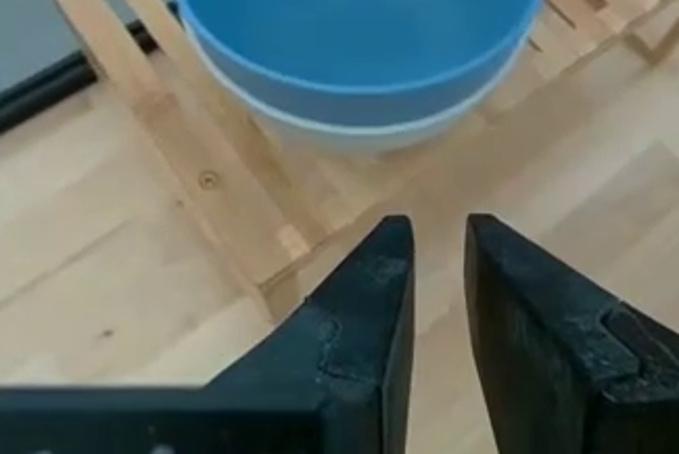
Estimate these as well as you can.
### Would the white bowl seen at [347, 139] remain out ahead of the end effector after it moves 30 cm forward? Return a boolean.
False

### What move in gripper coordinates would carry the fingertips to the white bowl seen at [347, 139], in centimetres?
left 2.6 / down 3.8 / forward 15.4

